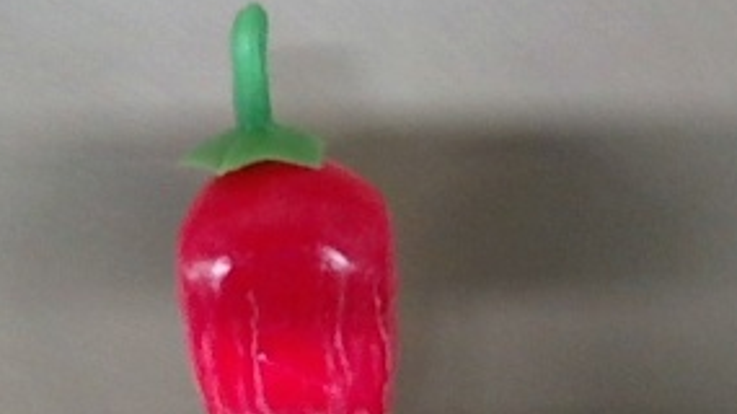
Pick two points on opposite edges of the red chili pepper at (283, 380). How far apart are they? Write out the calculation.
True span ~ 2.4 cm
Edges: (197, 380), (389, 380)
Span in the image = 389 - 197 = 192 px
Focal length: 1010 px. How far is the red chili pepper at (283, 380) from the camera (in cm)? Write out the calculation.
Distance from the camera = focal length * true span / span in the image = 1010 * 2.4 / 192 = 12.6 cm
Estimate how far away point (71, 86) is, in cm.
16.9
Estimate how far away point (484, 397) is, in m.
0.178
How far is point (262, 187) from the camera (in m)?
0.125
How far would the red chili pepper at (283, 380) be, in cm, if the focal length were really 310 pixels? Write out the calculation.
Distance from the camera = focal length * true span / span in the image = 310 * 2.4 / 192 = 3.9 cm
